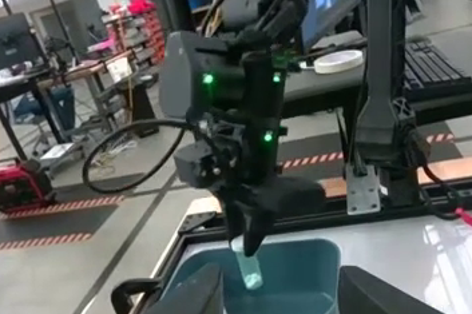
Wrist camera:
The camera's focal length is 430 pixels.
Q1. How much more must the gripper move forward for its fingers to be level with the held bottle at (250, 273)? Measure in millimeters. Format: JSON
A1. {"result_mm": 356}

